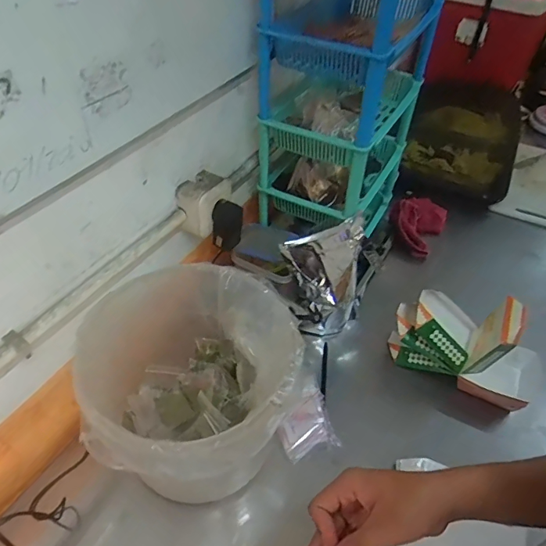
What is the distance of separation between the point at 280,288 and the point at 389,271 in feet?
1.17

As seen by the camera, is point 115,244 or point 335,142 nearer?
point 115,244

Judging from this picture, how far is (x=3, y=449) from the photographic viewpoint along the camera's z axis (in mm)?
587

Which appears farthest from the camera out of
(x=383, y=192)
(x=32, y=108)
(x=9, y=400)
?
(x=383, y=192)

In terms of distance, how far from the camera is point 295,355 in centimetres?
53.8

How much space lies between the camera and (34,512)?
62.4 cm

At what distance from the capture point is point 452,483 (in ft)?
1.36

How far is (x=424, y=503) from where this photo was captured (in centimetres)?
40.4

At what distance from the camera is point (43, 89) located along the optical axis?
42.5 cm

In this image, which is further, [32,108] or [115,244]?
[115,244]

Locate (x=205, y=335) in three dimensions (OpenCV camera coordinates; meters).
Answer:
(-0.105, 0.097, 0.692)

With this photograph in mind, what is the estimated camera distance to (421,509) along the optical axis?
0.40 meters

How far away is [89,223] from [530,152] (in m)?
1.32

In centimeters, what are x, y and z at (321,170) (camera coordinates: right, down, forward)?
(8.8, -18.7, 82.2)

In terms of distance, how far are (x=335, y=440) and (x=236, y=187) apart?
44.6 centimetres

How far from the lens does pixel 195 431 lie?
2.159 ft

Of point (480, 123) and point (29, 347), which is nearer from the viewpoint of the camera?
point (29, 347)

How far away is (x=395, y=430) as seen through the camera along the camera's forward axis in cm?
87.9

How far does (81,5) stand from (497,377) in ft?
2.81

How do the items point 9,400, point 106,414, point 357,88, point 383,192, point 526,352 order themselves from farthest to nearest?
1. point 383,192
2. point 526,352
3. point 357,88
4. point 9,400
5. point 106,414

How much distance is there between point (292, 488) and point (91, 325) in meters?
0.38

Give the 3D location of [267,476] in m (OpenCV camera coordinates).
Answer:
(-0.008, 0.307, 0.674)

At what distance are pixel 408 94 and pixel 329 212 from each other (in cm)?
28.2
